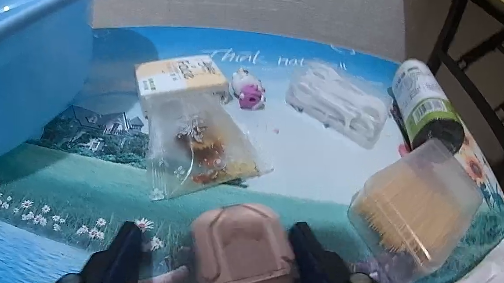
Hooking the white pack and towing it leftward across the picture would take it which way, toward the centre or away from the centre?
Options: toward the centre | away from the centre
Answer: toward the centre
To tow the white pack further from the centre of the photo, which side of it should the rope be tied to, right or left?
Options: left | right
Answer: right
